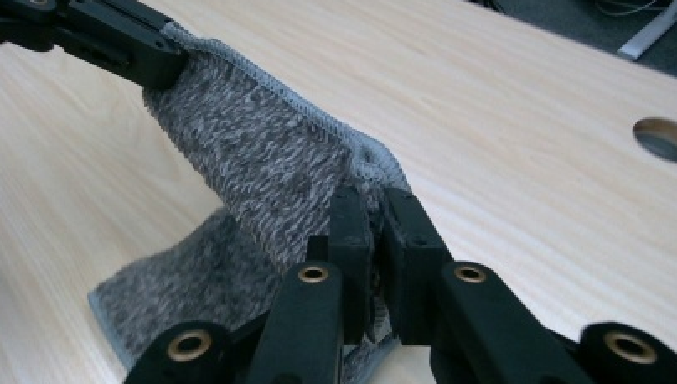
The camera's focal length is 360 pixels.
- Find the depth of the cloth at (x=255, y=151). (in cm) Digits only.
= 12.6
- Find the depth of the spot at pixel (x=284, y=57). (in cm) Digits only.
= 35.4
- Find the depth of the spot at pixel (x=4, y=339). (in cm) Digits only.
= 20.5
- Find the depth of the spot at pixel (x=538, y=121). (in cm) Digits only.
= 29.4
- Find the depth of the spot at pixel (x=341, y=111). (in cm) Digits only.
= 30.8
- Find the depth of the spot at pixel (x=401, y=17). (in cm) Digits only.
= 39.0
